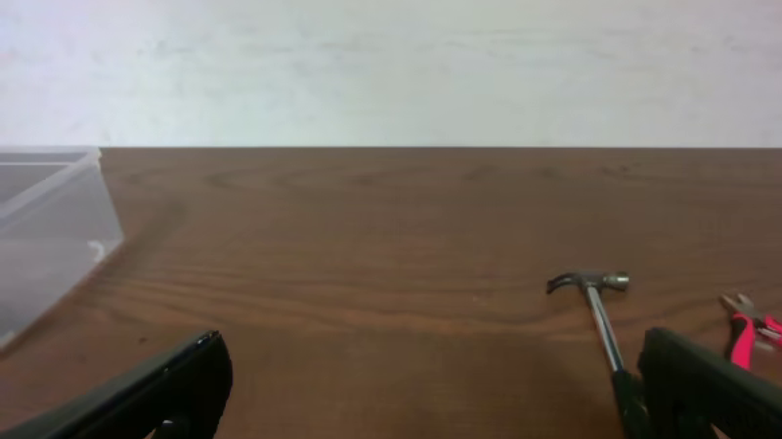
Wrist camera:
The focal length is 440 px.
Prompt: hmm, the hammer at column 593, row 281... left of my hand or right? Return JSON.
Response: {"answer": "right"}

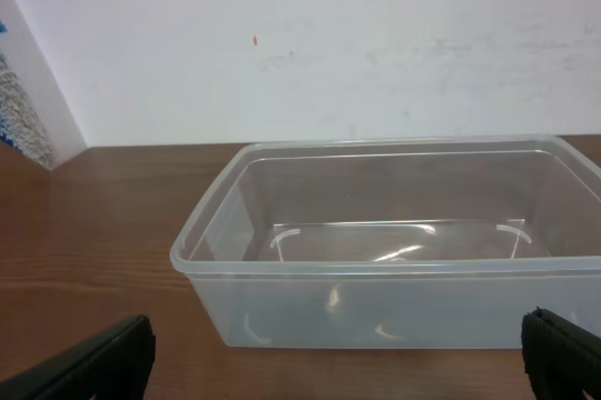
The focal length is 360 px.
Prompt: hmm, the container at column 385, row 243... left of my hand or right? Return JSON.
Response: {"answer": "right"}

